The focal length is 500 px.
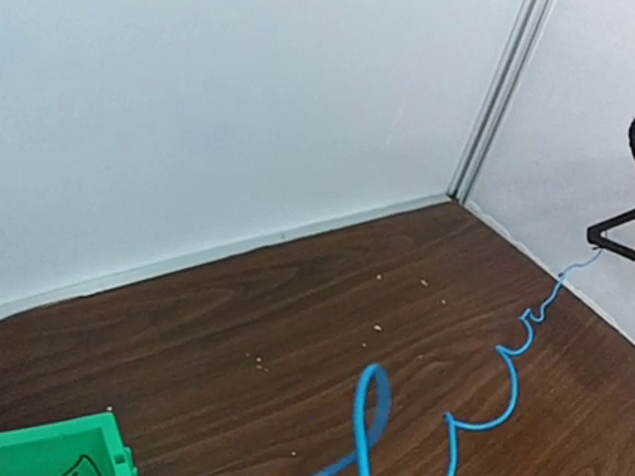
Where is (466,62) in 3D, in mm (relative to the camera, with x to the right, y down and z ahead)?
(209, -254, 671)

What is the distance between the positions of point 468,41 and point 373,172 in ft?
0.758

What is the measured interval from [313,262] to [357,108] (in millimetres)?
195

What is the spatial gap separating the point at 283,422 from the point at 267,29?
36.2 centimetres

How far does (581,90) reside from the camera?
25.50 inches

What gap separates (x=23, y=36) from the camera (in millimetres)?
328

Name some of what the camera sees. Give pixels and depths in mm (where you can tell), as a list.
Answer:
- blue cable [514,383]
- green bin [35,434]: 258 mm

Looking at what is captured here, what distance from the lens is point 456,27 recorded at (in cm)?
61.4

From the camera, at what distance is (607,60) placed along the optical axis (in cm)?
60.6

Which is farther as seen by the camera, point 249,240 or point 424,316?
point 249,240

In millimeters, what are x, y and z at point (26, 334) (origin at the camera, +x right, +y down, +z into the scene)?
(-270, 85, 407)

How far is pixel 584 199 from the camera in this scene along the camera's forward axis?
680 millimetres

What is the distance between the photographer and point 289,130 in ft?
1.831

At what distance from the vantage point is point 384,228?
2.241 feet

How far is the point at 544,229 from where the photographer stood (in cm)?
74.4

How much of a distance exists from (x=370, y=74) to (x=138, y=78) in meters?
0.281

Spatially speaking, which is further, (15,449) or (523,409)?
(523,409)

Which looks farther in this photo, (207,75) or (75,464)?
(207,75)
